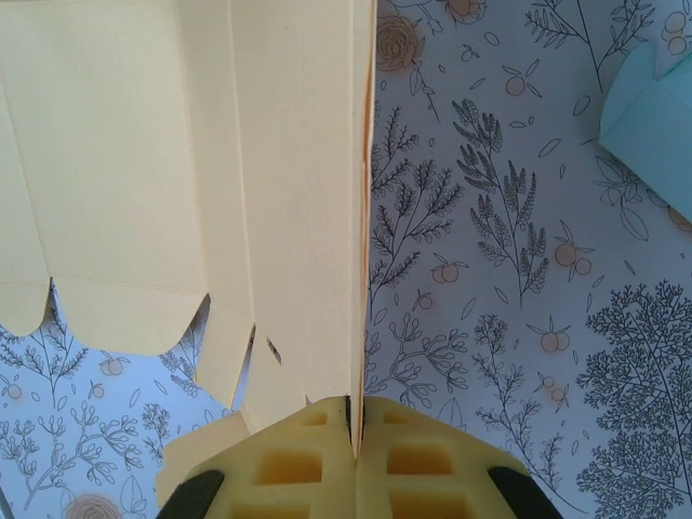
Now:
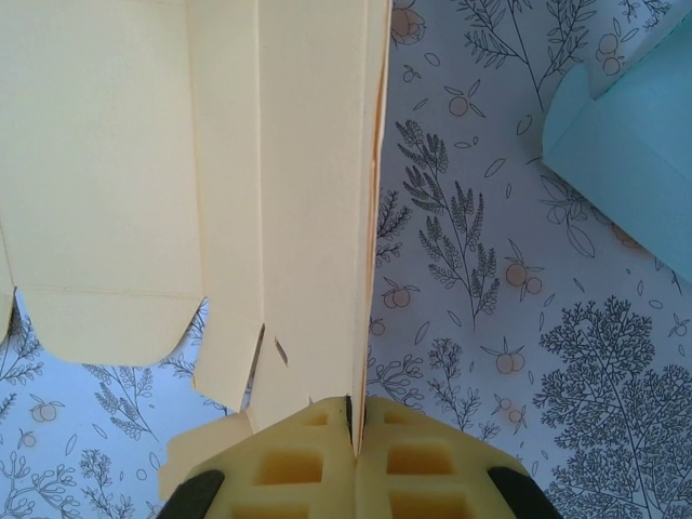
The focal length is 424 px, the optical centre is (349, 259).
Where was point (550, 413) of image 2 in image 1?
[594, 394]
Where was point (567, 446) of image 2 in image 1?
[609, 427]
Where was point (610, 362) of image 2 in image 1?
[658, 346]
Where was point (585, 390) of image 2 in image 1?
[630, 373]
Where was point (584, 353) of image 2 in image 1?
[631, 335]
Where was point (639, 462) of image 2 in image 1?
[683, 448]
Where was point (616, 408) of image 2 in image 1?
[662, 392]
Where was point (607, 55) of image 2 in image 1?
[673, 34]
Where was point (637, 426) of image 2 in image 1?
[683, 412]
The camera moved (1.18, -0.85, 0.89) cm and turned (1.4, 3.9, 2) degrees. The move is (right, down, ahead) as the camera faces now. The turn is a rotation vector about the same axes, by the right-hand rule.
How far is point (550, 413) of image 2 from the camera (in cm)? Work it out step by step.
Match in image 1: (594, 394)
Lens distortion: small
Without the rotation = (594, 394) rotated by (-1.4, -3.9, -2) degrees = (563, 392)
Parallax in y = 392 − 413 = -21 px
Pixels from centre = 392 − 259 = 133 px
Depth = (focal length × move down − pixels from centre × move ahead) / parallax = (424 × (-0.85) − 133 × 0.89) / (-21) = (-360.4 − 118.37) / (-21) = -478.77 / (-21) = 22.8 cm
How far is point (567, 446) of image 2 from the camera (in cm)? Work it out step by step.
Match in image 1: (609, 427)
Lens distortion: small
Without the rotation = (609, 427) rotated by (-1.4, -3.9, -2) degrees = (579, 424)
Parallax in y = 424 − 446 = -22 px
Pixels from centre = 424 − 259 = 165 px
Depth = (focal length × move down − pixels from centre × move ahead) / parallax = (424 × (-0.85) − 165 × 0.89) / (-22) = (-360.4 − 146.85) / (-22) = -507.25 / (-22) = 23.1 cm
